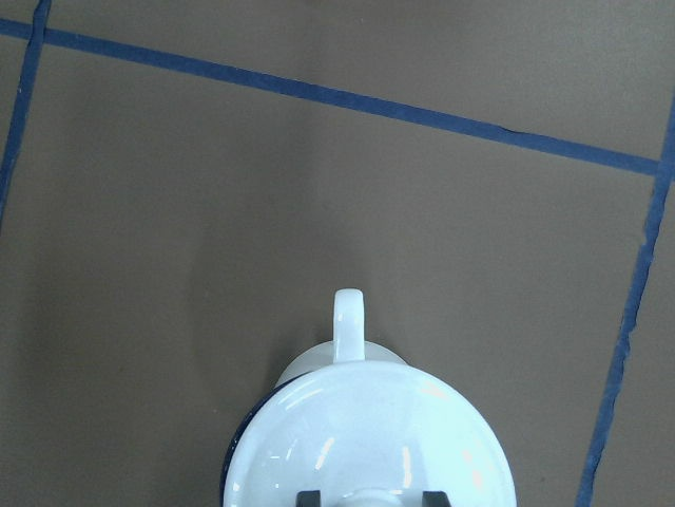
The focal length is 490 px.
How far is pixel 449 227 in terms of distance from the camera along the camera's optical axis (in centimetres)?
30.0

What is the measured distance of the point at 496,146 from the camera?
0.30m

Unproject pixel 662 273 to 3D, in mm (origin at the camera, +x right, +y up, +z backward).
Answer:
(198, -11, -297)

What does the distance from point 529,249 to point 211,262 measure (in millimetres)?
196

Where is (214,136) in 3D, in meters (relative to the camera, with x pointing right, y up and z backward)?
(-0.076, 0.073, -0.302)

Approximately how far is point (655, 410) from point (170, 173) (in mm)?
333

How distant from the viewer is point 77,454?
0.31 metres

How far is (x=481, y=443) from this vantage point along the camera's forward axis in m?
0.19

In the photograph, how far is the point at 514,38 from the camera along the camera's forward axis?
29.5cm

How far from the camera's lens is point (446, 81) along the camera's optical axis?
297 mm

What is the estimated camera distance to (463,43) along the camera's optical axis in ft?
0.97

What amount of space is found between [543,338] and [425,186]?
11.8 centimetres

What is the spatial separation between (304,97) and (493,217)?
0.14 metres

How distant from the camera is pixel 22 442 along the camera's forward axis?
0.31 meters

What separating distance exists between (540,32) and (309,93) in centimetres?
14.4

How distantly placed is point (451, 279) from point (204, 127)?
0.18 metres

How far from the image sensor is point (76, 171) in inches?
11.99

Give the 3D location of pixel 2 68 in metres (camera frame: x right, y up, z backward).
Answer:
(-0.210, 0.117, -0.304)
